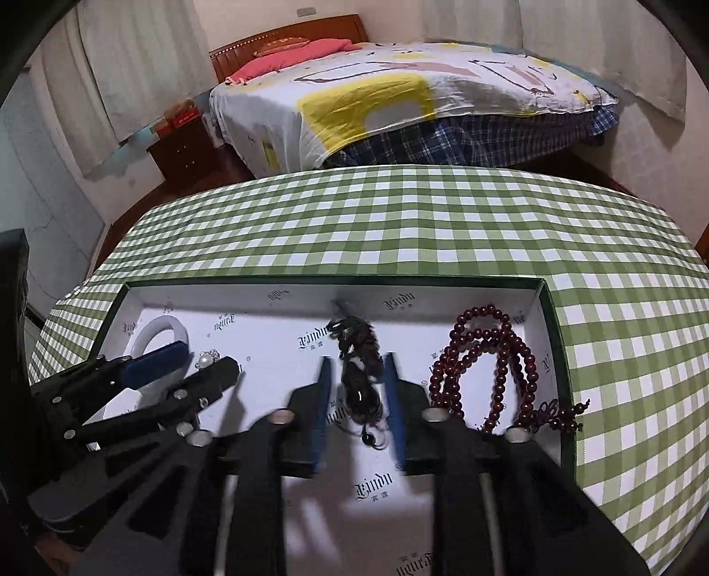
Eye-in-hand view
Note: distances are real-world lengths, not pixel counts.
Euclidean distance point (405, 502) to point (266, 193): 350 mm
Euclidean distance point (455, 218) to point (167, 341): 271 mm
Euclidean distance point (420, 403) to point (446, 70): 598 mm
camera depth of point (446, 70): 384 mm
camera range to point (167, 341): 182 mm
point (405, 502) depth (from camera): 100 mm
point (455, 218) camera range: 227 mm
